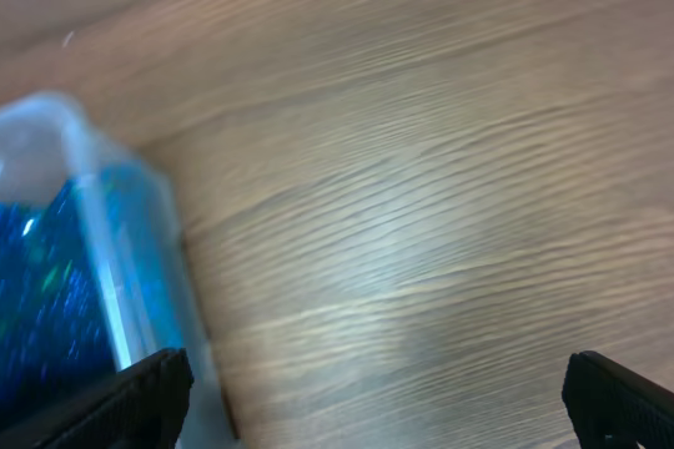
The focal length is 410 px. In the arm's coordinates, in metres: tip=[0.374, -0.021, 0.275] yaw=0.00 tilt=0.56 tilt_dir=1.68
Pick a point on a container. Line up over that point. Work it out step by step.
Container: pixel (46, 150)
Going straight down, the gripper lands at: (399, 299)
Error right in the picture ≈ -0.278 m
Error up in the picture ≈ 0.118 m
Picture right, in the arm's axes = (cos(yaw), sin(yaw)) = (cos(0.00), sin(0.00)) = (1.000, 0.000)
Picture up, in the arm's axes = (-sin(yaw), cos(yaw)) = (0.000, 1.000)
Move = error right × picture right + error up × picture up = -0.278 × (1.000, 0.000) + 0.118 × (0.000, 1.000) = (-0.278, 0.118) m
New position = tip + move = (0.374, -0.021) + (-0.278, 0.118) = (0.096, 0.097) m
Length of the move = √((-0.278)² + 0.118²) = 0.302 m
Lined up before the move (within 0.02 m)? 0.302 ≥ 0.02, so no
